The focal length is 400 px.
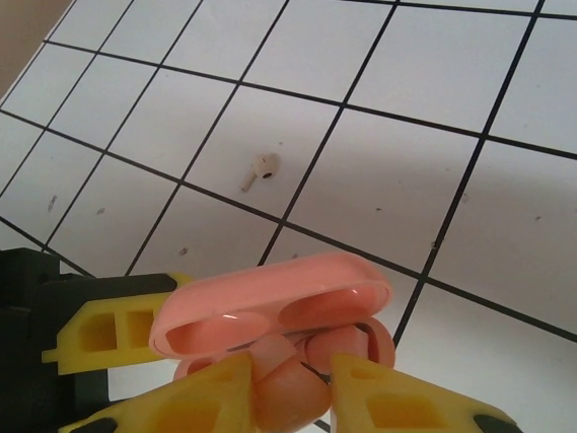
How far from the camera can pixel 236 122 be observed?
1.083 ft

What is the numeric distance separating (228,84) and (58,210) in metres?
0.192

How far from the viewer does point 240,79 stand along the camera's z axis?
1.140 ft

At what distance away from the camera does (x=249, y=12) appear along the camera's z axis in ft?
1.239

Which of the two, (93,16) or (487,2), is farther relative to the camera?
(93,16)

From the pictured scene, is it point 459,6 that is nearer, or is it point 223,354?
point 223,354

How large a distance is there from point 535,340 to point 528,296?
2.3 centimetres

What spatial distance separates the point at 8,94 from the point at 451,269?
515 millimetres

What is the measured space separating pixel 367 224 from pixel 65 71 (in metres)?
0.390

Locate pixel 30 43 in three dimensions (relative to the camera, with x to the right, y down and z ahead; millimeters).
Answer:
(-319, -214, 493)

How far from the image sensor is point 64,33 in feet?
1.559

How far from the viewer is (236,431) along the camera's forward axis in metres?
0.060

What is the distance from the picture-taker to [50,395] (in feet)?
0.350

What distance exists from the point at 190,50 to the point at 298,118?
0.151 metres

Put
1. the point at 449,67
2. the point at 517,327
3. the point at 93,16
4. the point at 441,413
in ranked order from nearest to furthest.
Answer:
the point at 441,413, the point at 517,327, the point at 449,67, the point at 93,16

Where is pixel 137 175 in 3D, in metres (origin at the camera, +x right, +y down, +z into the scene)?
(-0.130, -0.035, 0.344)

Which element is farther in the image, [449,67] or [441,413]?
[449,67]

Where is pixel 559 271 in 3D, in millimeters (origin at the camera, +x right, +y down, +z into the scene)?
(144, 29, 213)

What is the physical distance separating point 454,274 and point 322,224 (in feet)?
0.286

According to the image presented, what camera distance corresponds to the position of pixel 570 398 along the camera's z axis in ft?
0.625

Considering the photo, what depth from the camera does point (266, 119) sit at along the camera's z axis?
32.1 cm

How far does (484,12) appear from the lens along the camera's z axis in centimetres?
29.3

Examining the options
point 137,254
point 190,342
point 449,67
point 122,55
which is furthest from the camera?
point 122,55
